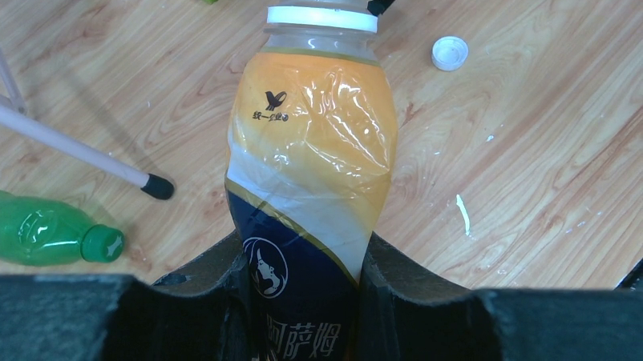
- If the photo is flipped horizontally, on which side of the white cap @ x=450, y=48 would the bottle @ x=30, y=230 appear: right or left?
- right
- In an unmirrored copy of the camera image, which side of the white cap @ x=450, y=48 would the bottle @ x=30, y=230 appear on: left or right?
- left
